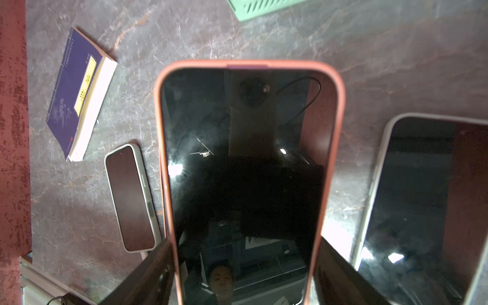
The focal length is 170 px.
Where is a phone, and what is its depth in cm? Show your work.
Position in the image: (124, 165)
Edges: (119, 147), (144, 250)
Apparent size = √((144 - 119)² + (250 - 147)²) = 106 px
True size ≈ 15.3 cm
Depth = focal length × true size / apparent size = 170 × 15.3 / 106 = 24.5 cm
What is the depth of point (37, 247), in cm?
39.7
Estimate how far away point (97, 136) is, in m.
0.304
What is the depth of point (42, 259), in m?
0.391
